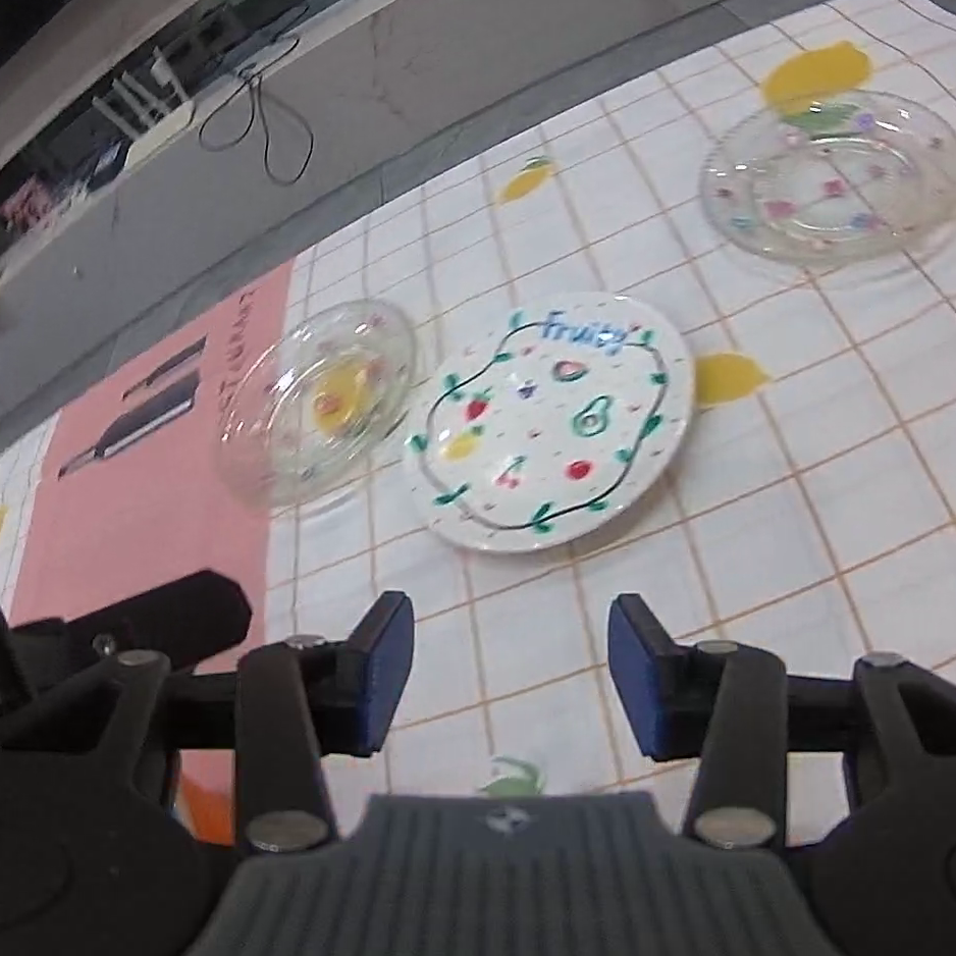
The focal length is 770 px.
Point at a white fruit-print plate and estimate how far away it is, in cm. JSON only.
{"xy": [550, 420], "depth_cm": 35.6}
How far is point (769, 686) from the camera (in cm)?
8.4
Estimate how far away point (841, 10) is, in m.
0.462
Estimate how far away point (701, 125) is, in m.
0.445
